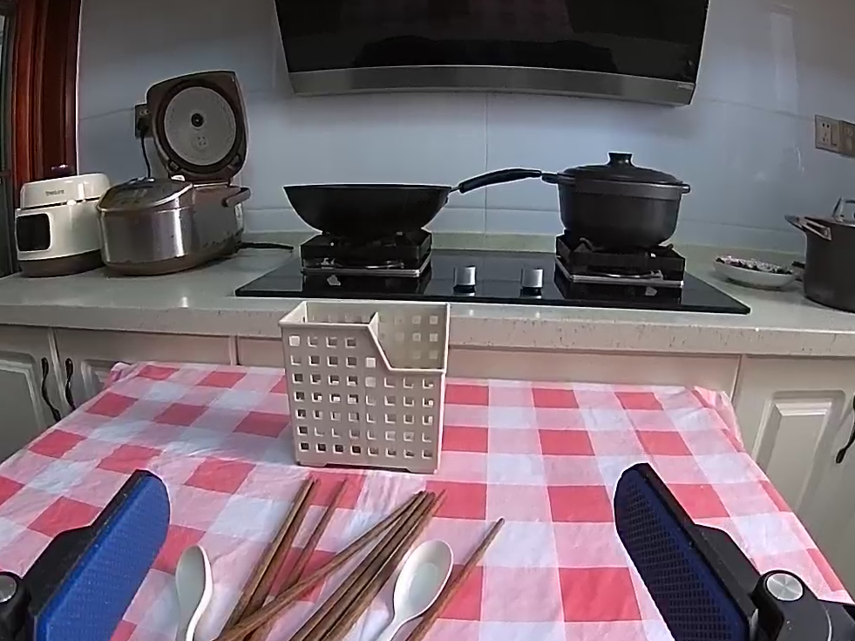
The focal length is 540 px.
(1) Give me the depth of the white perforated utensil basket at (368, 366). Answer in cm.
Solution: 47.6 cm
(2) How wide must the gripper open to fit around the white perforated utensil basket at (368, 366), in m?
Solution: 0.144 m
